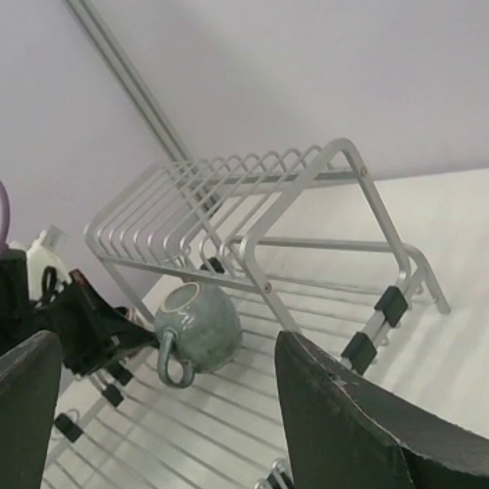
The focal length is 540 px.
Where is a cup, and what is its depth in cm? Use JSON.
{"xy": [197, 324], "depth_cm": 60.6}
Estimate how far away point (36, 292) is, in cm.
53.4
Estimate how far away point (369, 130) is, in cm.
79.2
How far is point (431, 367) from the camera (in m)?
0.53
